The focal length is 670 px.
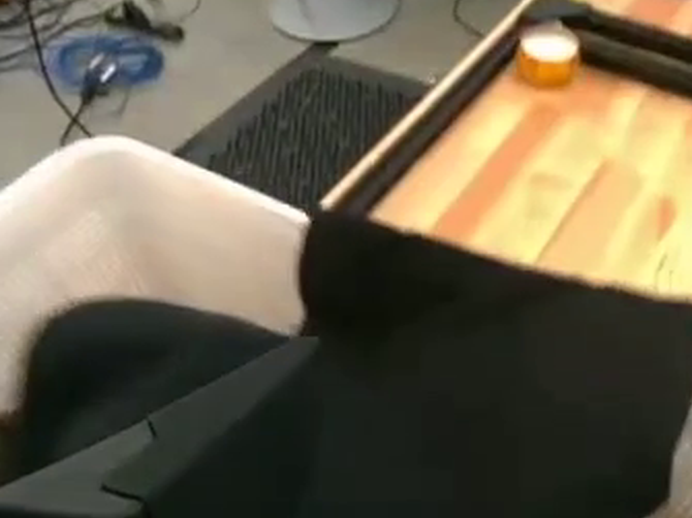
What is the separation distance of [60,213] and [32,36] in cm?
210.0

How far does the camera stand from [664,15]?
2.309ft

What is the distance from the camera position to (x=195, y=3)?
223.9 centimetres

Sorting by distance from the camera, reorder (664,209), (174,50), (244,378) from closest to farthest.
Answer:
(244,378), (664,209), (174,50)

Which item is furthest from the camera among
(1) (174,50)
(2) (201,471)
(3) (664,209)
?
(1) (174,50)

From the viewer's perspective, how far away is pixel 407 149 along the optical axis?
603 mm

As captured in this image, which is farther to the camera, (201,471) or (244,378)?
(244,378)

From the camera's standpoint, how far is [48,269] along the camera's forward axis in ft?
1.27

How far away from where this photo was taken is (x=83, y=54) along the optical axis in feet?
6.88

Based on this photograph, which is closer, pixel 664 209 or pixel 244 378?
pixel 244 378

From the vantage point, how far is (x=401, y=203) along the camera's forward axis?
1.893ft

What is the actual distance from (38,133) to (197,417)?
6.688 ft

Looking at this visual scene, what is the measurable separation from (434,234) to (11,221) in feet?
0.99

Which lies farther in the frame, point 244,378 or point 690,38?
point 690,38

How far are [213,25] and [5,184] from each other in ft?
2.49

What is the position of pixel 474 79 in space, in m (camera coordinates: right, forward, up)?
(0.128, 0.654, 0.179)

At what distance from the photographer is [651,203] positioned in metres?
0.54

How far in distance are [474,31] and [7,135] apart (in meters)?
1.32

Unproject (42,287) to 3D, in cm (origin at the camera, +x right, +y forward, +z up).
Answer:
(-15.9, 38.9, -1.5)

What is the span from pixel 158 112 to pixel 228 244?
162.0 centimetres

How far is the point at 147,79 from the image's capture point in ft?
6.54

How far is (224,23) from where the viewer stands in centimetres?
214.3

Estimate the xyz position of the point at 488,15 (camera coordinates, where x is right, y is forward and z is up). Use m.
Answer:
(0.444, 2.030, 0.760)
